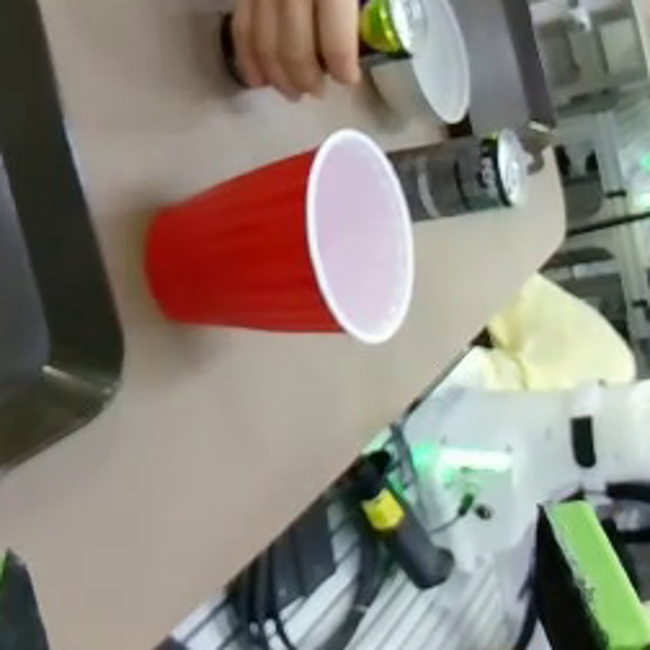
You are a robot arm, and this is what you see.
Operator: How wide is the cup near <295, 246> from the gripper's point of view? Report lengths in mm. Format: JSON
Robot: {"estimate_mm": 77}
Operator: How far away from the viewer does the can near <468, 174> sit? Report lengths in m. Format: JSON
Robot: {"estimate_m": 0.587}
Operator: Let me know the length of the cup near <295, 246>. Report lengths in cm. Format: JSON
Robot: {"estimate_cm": 12.6}
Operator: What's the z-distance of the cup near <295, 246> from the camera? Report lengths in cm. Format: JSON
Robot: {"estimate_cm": 39.0}
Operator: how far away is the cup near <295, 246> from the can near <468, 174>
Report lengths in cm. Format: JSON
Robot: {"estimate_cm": 23.4}
